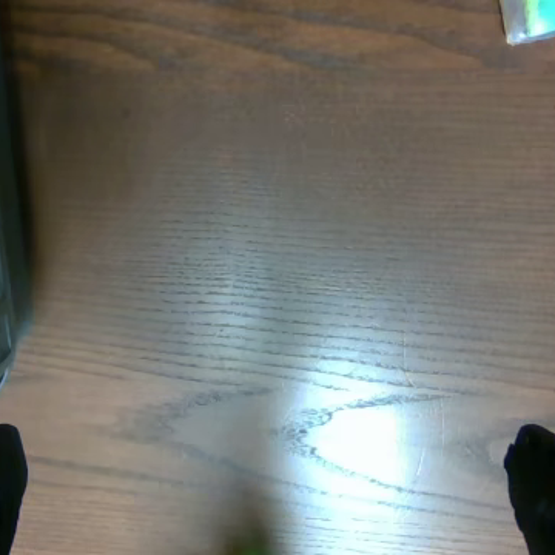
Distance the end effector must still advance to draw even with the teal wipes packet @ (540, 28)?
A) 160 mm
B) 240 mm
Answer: A
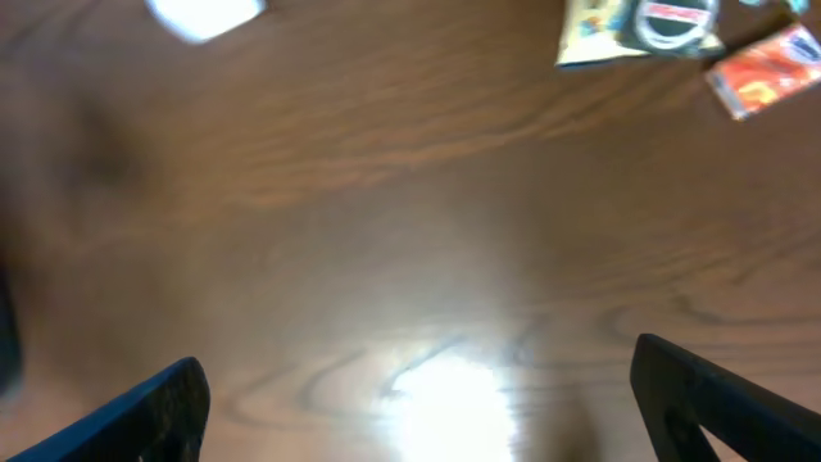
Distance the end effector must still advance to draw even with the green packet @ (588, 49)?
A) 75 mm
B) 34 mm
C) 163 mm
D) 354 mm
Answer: D
